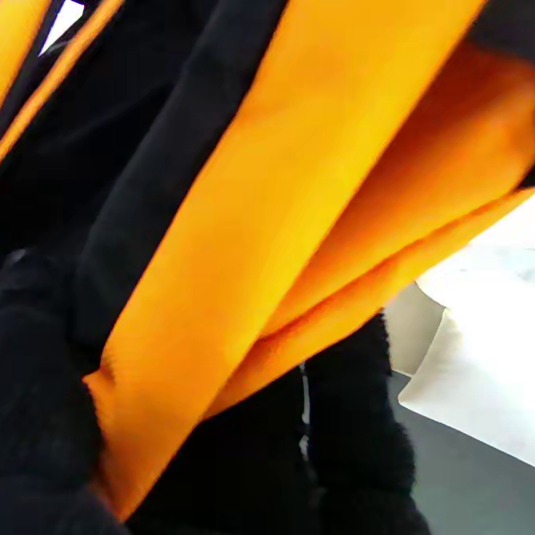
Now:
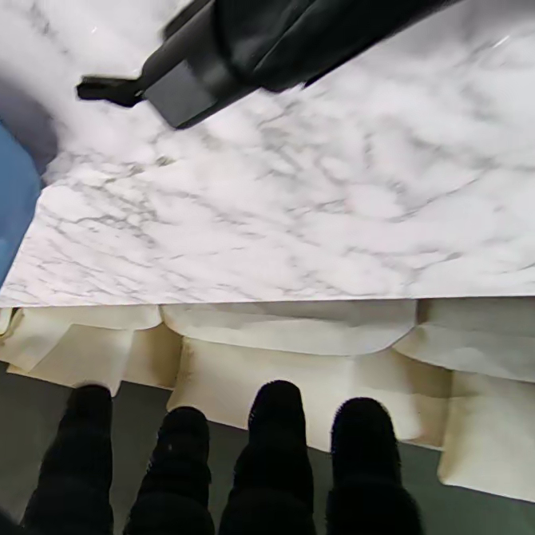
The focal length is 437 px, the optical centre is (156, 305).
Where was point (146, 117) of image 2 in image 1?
out of view
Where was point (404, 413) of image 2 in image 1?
out of view
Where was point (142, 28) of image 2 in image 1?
out of view
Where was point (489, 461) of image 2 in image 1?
out of view
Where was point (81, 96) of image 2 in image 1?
out of view
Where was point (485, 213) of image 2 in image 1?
out of view
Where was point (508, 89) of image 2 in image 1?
out of view
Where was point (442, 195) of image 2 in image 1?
out of view
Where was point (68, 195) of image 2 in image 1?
out of view
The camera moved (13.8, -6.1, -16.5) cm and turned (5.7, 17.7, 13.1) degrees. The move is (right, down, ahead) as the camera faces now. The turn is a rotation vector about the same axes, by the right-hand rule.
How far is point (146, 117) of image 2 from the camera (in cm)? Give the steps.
Same point in image 1: out of view, so can't triangulate
Depth ≈ 24.9 cm
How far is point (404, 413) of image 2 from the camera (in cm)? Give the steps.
Same point in image 1: out of view, so can't triangulate
Depth ≈ 59.6 cm
